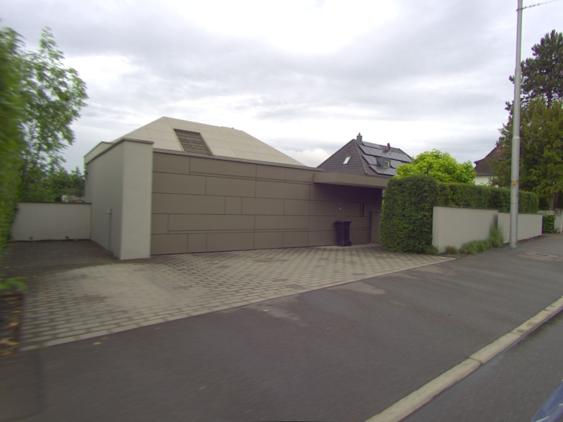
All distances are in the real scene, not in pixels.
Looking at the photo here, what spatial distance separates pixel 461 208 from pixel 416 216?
2010 mm

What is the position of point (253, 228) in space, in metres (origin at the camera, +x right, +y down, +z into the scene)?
(-0.87, 0.54, 11.04)

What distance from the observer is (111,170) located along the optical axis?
9.96m

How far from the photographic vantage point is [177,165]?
961 cm

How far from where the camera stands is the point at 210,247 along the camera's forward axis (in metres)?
10.3

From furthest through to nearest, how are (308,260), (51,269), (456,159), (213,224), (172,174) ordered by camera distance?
(456,159)
(213,224)
(172,174)
(308,260)
(51,269)

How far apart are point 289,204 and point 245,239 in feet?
6.36

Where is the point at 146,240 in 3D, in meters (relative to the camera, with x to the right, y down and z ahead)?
(-3.35, 0.70, 8.80)

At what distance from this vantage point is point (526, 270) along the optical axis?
305 inches

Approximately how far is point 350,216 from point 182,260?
7182mm

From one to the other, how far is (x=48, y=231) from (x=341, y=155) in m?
32.5

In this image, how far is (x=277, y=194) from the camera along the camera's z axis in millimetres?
11549

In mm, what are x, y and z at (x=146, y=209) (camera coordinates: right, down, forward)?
(-3332, -36, 8769)

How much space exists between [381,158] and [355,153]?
3.00 m

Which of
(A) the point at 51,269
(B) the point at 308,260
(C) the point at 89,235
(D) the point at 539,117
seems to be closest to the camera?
(A) the point at 51,269

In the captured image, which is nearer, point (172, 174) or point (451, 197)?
point (172, 174)

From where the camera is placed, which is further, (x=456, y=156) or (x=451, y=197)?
(x=456, y=156)

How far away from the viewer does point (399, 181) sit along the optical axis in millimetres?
11060

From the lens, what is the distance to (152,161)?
9242mm

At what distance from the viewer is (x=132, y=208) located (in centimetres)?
858

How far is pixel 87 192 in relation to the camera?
1431 cm

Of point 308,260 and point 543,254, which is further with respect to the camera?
point 543,254

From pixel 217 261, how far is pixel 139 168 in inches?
116
